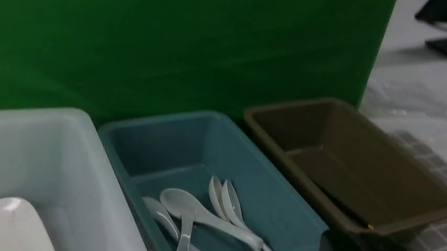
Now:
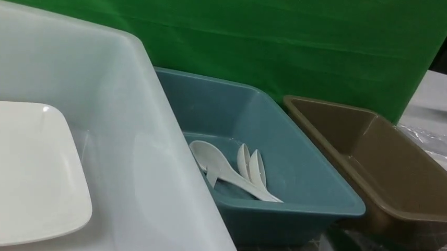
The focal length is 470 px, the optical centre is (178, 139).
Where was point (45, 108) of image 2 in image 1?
[13, 203]
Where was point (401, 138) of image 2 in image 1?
[366, 126]
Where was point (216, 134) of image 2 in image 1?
[187, 165]
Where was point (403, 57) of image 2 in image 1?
[356, 42]
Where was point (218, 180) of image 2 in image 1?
[195, 224]
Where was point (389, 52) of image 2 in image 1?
[340, 43]
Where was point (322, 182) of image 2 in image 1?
[291, 210]
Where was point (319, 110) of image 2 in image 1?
[282, 115]
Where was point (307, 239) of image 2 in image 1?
out of view
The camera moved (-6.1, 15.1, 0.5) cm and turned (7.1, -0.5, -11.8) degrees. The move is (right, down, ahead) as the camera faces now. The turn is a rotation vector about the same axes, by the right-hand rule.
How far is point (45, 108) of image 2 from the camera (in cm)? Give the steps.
Same point in image 1: (13, 203)
Lens distortion: small
With the camera's turn undone = (13, 203) rotated by (-7.1, 0.5, 11.8) degrees = (-2, 227)
Shift in y = 227 - 108 = 119 px
Pixels from centre = 227 - 139 = 88 px
Depth = (focal length · move down - pixels from centre · move ahead) / shift = (470 · 15.1 - 88 · 0.5) / 119 = (7097 - 44) / 119 = 7053 / 119 = 59.3 cm
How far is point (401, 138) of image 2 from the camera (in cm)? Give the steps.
Same point in image 1: (366, 126)
Lens distortion: small
With the camera's turn undone = (366, 126) rotated by (-7.1, 0.5, 11.8) degrees = (365, 224)
Shift in y = 224 - 138 = 86 px
Pixels from centre = 224 - 139 = 85 px
Depth = (focal length · move down - pixels from centre · move ahead) / shift = (470 · 15.1 - 85 · 0.5) / 86 = (7097 - 42.5) / 86 = 7054.5 / 86 = 82.0 cm
